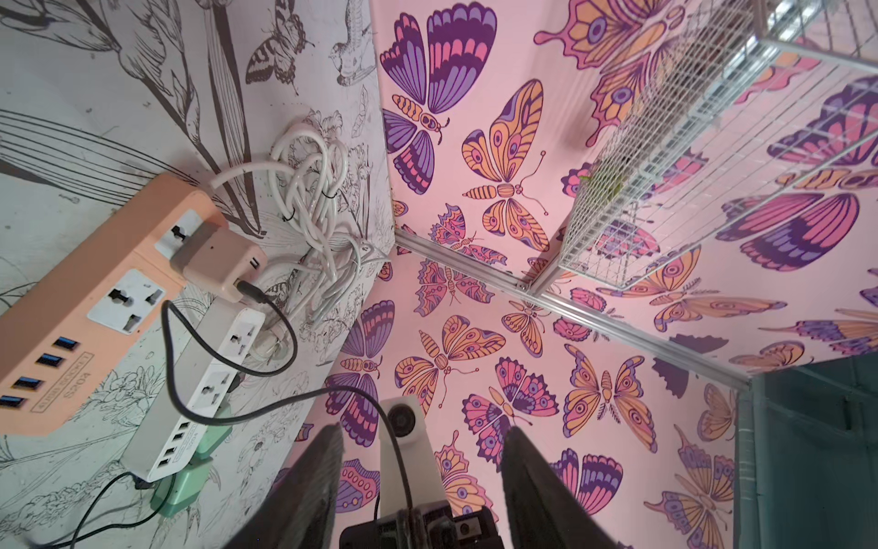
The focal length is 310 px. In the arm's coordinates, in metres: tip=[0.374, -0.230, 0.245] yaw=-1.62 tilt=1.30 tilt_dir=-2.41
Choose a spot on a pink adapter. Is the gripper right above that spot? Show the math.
Pink adapter: pixel (218, 259)
Spot straight below the gripper: left of the picture
Gap right in the picture ≈ 0.036 m
Gap up in the picture ≈ -0.092 m
Picture right, in the arm's axes = (cos(yaw), sin(yaw)) = (cos(-1.62), sin(-1.62)) = (-0.049, -0.999)
Picture up, in the arm's axes = (-sin(yaw), cos(yaw)) = (0.999, -0.049)
Move = gap right × picture right + gap up × picture up = 0.036 × (-0.049, -0.999) + (-0.092) × (0.999, -0.049) = (-0.094, -0.031) m
New position = tip + move = (0.374, -0.230) + (-0.094, -0.031) = (0.280, -0.261) m
Distance to move = √((-0.094)² + (-0.031)²) = 0.099 m
Lined up (within 0.02 m)? 0.099 ≥ 0.02, so no
